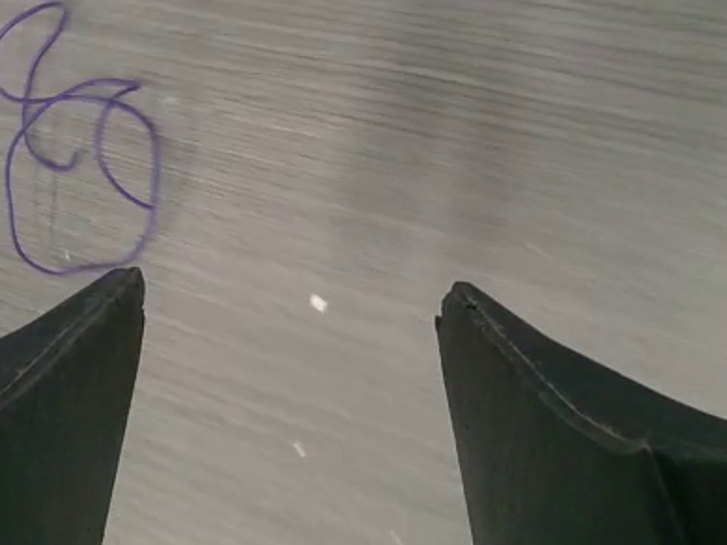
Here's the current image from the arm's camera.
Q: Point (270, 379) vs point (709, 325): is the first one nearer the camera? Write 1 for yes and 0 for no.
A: 0
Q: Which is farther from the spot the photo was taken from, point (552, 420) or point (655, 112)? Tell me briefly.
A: Point (655, 112), by depth.
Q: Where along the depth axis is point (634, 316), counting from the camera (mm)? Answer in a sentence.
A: That's 246 mm.
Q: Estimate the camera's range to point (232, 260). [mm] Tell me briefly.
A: Depth: 282 mm.
